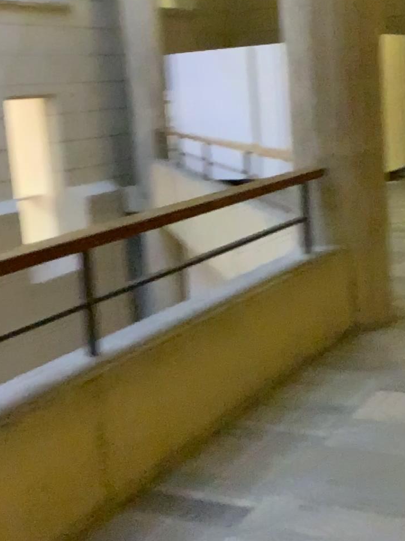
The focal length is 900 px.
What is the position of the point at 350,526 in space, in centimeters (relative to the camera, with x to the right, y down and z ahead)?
(46, 79, 281)

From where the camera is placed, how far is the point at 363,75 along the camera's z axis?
4838mm

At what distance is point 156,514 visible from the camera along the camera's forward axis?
3.01 meters

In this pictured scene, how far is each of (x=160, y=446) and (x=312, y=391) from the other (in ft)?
3.03

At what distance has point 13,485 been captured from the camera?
2739mm

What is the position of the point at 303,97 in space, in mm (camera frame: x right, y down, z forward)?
(543, -930, 4763)

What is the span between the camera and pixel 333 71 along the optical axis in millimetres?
4716

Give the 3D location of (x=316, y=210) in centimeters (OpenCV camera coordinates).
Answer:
(62, -32, 483)

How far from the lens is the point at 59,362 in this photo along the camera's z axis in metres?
3.03

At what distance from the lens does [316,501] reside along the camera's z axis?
300cm

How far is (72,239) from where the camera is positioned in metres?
3.03

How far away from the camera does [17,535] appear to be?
2.76 metres

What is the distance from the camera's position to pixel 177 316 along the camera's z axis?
12.0ft
